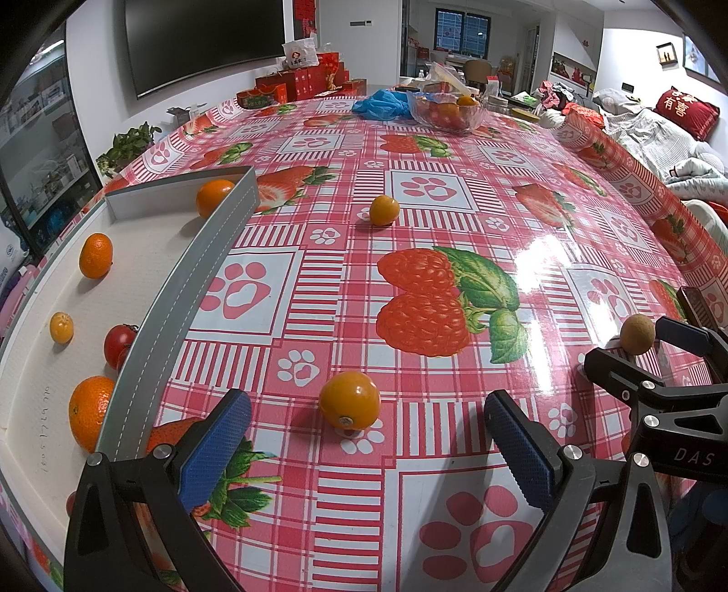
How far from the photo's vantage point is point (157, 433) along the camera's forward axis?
0.326ft

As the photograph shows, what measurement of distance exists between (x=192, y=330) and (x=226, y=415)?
2.93 inches

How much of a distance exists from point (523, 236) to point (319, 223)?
155mm

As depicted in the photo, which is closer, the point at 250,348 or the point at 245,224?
the point at 250,348

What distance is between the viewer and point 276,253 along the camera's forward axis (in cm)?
17.3

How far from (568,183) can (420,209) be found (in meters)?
0.25

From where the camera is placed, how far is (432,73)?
80.8 centimetres

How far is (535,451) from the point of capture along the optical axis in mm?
64

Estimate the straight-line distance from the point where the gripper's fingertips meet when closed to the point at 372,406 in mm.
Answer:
32

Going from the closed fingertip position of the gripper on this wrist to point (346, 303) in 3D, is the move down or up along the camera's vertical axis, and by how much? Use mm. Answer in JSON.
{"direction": "up", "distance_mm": 39}

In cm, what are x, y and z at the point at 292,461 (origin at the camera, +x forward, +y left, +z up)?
(9.9, 3.0, -6.0)

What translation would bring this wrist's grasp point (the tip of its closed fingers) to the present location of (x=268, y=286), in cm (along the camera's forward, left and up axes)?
(2.5, 5.7, 4.9)

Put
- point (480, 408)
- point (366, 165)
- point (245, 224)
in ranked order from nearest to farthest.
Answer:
point (480, 408)
point (245, 224)
point (366, 165)

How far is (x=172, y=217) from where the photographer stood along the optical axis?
0.665 feet

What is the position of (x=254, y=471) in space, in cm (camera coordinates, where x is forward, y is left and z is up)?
(9.5, 4.6, -6.5)

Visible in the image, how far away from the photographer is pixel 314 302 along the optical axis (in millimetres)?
148

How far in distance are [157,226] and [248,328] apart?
0.17 meters

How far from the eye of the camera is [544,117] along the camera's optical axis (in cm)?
169.3

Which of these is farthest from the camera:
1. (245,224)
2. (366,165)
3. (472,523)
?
(366,165)

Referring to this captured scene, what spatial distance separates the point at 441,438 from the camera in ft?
0.34

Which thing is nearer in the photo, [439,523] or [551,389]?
[439,523]

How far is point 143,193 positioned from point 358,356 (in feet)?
0.89

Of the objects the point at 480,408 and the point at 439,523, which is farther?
the point at 480,408

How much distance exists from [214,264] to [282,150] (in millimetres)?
213

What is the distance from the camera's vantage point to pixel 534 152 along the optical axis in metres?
0.33

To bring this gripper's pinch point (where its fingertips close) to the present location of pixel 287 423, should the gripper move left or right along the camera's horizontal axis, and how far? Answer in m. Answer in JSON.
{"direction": "left", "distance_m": 0.033}

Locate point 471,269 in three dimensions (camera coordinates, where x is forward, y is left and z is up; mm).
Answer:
(163, -64, 26)
